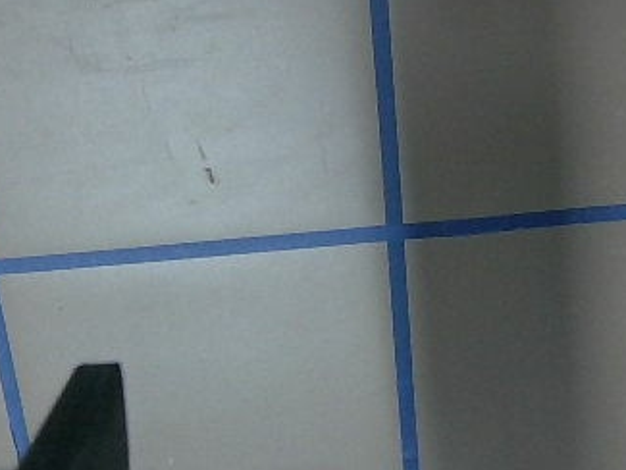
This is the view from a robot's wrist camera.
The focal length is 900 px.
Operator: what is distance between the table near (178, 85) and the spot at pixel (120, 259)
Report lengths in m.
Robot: 0.109 m.
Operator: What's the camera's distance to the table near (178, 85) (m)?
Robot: 0.486 m.
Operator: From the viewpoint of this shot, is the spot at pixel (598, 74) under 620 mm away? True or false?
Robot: True.
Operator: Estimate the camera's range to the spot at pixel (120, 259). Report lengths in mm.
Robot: 525 mm.
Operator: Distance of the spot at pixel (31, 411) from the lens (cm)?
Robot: 56.3 cm.
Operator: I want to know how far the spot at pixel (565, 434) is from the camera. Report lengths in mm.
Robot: 564 mm.
